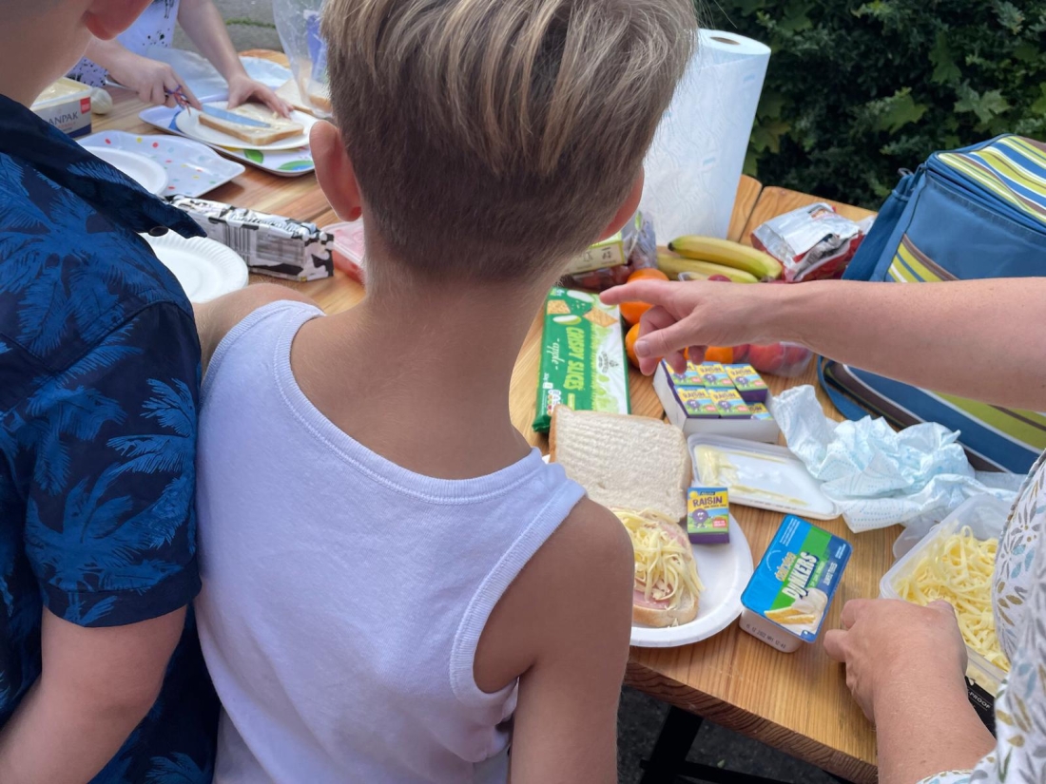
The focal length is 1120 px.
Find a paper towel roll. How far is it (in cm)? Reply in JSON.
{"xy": [705, 137], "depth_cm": 120.4}
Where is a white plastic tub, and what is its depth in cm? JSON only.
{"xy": [981, 526], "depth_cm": 93.2}
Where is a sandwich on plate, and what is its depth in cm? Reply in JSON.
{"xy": [637, 500], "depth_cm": 95.0}
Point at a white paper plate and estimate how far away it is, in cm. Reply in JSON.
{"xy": [715, 593], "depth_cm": 87.9}
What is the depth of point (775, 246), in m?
1.274
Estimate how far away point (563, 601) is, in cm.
66.2
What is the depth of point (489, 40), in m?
0.588
